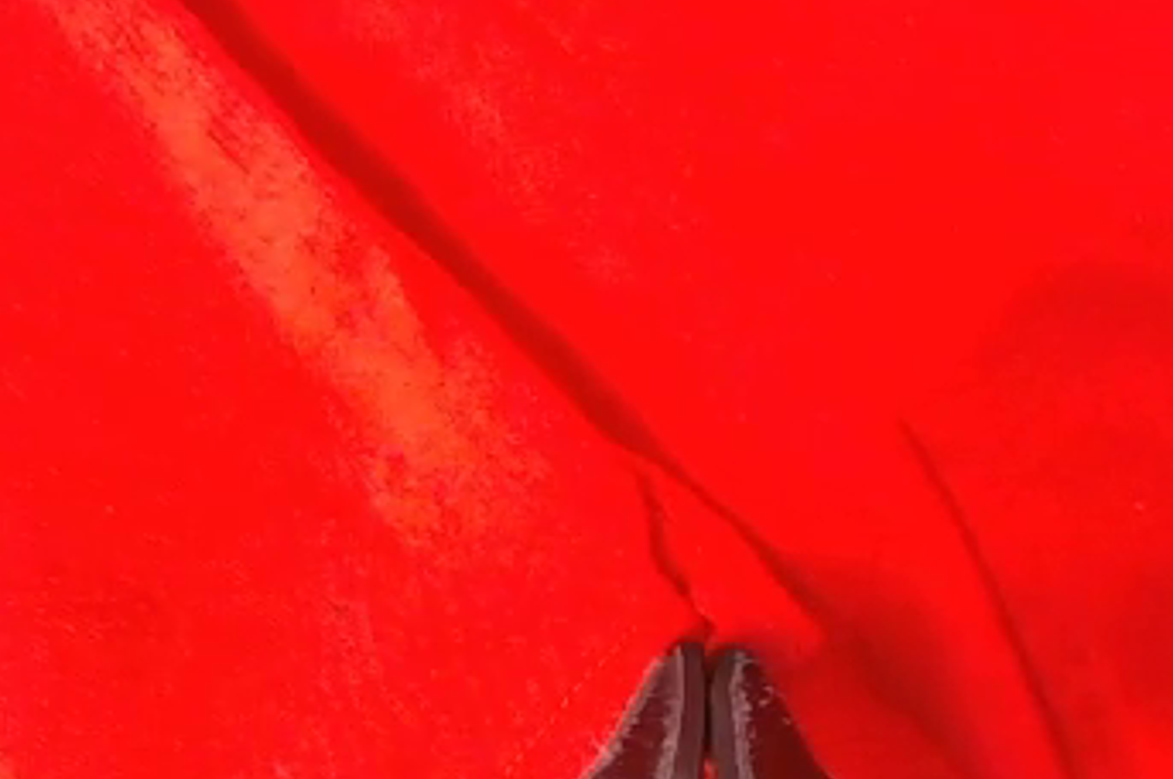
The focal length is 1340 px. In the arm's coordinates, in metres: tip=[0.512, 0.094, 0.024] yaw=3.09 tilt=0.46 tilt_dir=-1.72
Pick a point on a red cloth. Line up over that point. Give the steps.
Red cloth: pixel (347, 216)
Going straight down, the gripper lands at: (707, 678)
Error right in the picture ≈ -0.035 m
Error up in the picture ≈ 0.052 m
Picture right, in the arm's axes = (cos(yaw), sin(yaw)) = (cos(3.09), sin(3.09)) = (-0.999, 0.052)
Picture up, in the arm's axes = (-sin(yaw), cos(yaw)) = (-0.052, -0.999)
Move = error right * picture right + error up * picture up = -0.035 * (-0.999, 0.052) + 0.052 * (-0.052, -0.999) = (0.032, -0.054) m
New position = tip + move = (0.512, 0.094) + (0.032, -0.054) = (0.544, 0.040) m
Distance to move = sqrt(0.032^2 + (-0.054)^2) = 0.063 m
Lined up before the move (within 0.02 m)? 0.063 >= 0.02, so no
